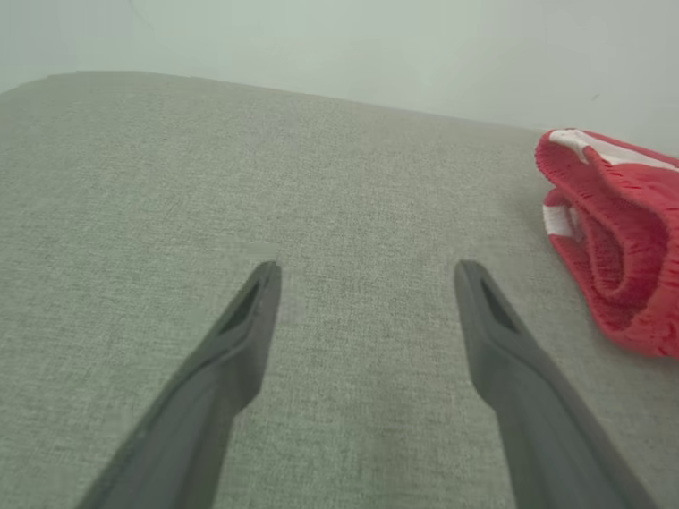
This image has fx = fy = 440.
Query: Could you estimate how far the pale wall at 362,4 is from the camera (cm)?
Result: 50.6 cm.
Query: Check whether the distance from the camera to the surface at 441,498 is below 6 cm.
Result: No.
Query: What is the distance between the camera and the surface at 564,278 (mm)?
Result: 211 mm.
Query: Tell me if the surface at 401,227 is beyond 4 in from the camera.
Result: Yes.
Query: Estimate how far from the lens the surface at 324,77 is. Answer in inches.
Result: 22.0 in.
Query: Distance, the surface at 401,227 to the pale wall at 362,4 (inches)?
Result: 15.4 in.
